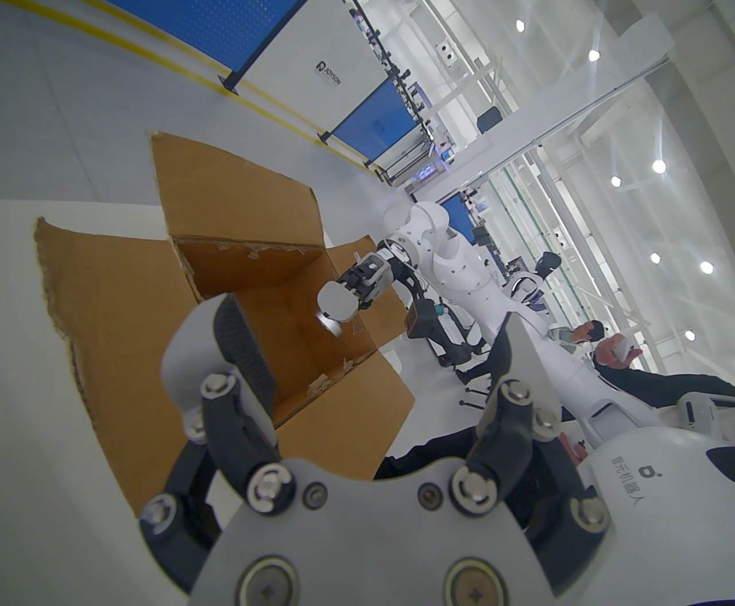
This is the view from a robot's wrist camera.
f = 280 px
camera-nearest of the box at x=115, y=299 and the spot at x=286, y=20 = box at x=115, y=299
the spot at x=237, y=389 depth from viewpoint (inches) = 3.2
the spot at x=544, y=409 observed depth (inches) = 3.1
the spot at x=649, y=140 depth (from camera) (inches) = 135.6
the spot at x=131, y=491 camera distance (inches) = 6.7
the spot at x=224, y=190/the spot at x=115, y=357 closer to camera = spot at x=115, y=357
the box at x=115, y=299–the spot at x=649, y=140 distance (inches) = 229.5
